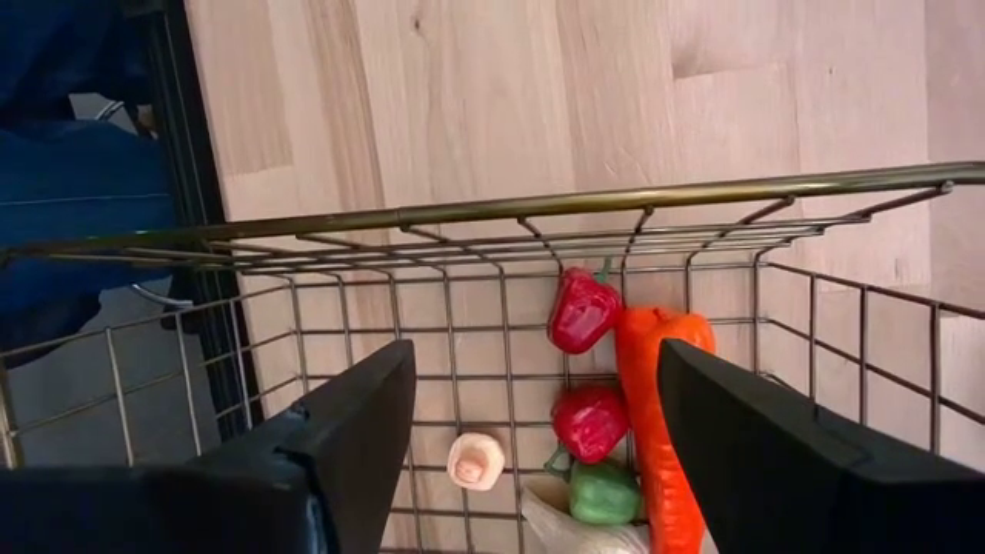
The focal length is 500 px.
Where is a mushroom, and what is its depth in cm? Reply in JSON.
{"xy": [473, 459], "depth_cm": 25.4}
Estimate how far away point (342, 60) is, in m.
0.251
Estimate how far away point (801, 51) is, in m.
0.210
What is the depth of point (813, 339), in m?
0.200
